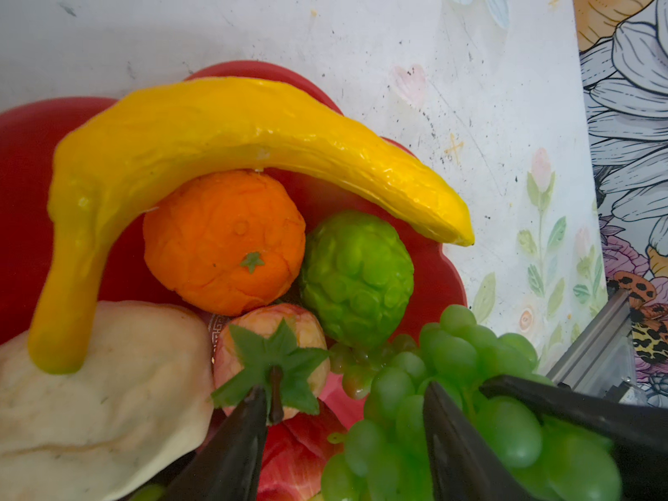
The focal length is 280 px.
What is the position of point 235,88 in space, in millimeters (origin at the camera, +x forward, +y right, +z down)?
(98, -34, -53)

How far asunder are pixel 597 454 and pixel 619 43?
0.497 metres

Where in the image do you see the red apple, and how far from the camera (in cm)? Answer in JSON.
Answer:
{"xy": [298, 451], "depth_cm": 12.8}

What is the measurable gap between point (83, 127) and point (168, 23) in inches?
4.13

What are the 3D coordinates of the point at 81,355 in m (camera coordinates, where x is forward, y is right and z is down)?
(0.087, -0.074, 0.029)

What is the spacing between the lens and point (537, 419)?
9.2 centimetres

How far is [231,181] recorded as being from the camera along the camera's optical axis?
0.114 metres

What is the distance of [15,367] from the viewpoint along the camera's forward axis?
0.294 ft

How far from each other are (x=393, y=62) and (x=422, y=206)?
0.449 ft

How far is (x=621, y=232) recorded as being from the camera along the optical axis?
0.416m

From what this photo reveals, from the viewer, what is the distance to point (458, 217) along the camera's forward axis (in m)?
0.147

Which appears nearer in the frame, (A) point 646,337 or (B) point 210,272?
(B) point 210,272

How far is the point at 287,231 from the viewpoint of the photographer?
0.422ft

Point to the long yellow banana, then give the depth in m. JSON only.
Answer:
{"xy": [237, 125], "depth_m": 0.099}

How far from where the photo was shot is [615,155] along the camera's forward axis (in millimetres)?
385

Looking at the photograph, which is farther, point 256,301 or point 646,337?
point 646,337

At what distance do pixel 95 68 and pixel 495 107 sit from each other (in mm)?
307

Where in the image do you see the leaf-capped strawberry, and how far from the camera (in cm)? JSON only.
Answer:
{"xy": [272, 347], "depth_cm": 11.2}

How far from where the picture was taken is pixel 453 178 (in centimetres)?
24.8

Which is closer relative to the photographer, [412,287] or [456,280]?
[412,287]

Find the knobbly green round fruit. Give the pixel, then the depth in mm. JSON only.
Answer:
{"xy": [356, 278], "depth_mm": 132}
